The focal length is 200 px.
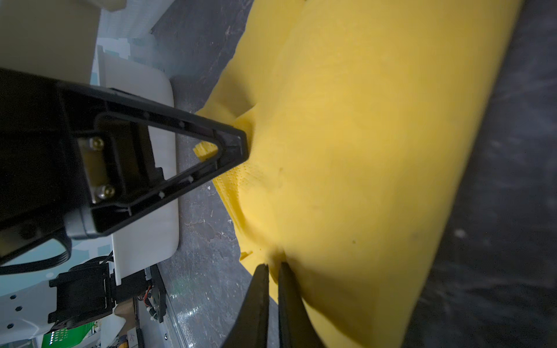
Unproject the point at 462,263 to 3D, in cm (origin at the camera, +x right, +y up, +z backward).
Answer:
(4.9, -2.4, -5.1)

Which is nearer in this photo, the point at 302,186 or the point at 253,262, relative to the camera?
the point at 302,186

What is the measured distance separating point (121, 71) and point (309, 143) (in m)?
0.21

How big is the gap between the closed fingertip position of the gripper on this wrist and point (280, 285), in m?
0.02

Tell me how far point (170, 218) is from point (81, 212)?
0.15m

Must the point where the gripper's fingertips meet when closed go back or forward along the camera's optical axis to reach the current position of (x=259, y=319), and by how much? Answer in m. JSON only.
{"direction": "back", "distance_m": 0.030}

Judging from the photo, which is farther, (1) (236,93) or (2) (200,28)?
(2) (200,28)

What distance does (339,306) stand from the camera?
0.07 m

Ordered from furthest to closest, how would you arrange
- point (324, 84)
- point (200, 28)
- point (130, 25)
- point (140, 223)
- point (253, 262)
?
point (130, 25)
point (140, 223)
point (200, 28)
point (253, 262)
point (324, 84)

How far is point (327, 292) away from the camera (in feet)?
0.24

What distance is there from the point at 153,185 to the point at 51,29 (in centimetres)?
8.1

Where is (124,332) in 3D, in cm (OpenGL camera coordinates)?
(-54.2, -56.5, -70.8)

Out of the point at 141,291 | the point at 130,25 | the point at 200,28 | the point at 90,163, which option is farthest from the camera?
the point at 141,291

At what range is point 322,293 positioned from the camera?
0.242 ft

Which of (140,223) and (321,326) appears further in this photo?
(140,223)

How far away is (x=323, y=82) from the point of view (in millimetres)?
65

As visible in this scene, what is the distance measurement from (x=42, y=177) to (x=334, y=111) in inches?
4.55

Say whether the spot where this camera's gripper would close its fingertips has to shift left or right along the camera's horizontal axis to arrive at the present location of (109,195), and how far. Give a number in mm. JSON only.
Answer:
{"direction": "left", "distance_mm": 75}

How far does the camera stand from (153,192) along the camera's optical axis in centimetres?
9.5

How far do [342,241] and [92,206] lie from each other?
0.11 metres

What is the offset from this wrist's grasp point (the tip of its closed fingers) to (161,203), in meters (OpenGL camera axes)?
(-0.055, 0.033, -0.003)

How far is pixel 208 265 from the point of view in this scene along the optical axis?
0.603ft

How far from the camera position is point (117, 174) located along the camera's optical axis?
3.69 inches

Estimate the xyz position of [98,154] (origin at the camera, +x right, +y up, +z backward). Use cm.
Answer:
(-8.0, 0.5, -8.9)

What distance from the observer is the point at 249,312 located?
65 millimetres

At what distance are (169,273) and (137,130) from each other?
279mm

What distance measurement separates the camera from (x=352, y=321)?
0.07m
